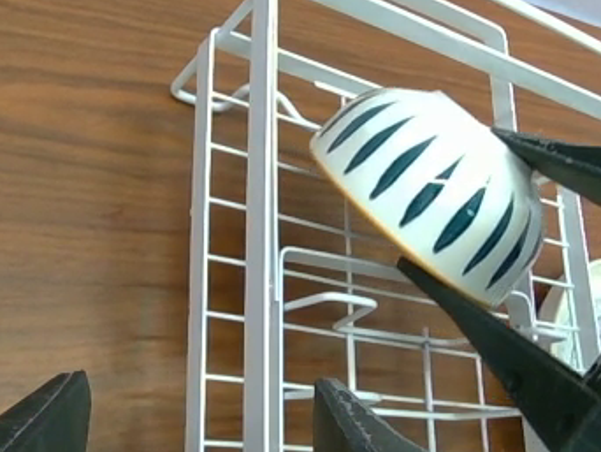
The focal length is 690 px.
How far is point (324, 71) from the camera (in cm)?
34.4
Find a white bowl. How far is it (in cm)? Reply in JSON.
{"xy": [419, 166], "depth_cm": 25.8}
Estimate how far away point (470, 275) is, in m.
0.26
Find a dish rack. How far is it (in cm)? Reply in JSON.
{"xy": [266, 262], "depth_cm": 23.7}
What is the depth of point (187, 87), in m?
0.37
